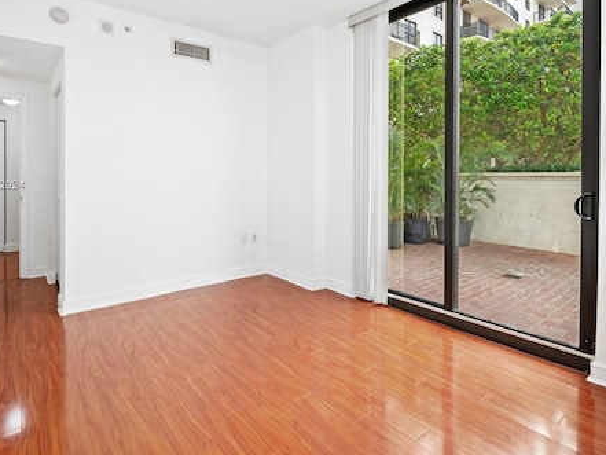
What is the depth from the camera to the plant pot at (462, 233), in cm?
311.1
